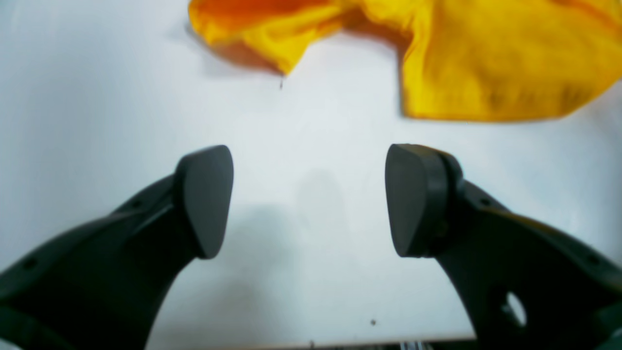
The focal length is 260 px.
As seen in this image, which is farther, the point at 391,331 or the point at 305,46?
the point at 305,46

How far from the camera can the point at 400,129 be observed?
7.36 inches

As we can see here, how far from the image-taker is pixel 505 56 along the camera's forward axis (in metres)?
0.188

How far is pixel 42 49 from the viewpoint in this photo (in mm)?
246

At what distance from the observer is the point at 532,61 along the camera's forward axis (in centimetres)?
18.5

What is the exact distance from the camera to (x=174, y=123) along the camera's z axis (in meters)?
0.204

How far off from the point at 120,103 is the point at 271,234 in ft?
0.558

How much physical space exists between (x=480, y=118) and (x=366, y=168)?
0.292 ft

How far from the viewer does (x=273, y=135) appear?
0.193 m

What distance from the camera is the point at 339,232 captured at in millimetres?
166

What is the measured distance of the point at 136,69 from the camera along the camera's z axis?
0.743 ft

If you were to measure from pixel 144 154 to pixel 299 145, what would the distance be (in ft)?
0.385

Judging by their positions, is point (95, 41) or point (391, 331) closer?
point (391, 331)

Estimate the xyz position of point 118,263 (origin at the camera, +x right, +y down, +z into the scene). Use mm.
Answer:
(-46, 20, 61)

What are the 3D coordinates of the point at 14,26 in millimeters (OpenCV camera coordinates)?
(-311, -156, 262)

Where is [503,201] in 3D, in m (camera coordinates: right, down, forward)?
(0.119, 0.015, 0.167)

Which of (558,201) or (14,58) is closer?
(558,201)

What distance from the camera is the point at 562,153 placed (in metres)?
0.174

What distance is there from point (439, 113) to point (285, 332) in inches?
6.89

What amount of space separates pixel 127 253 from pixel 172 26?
25.2 cm

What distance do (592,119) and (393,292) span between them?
0.183 meters
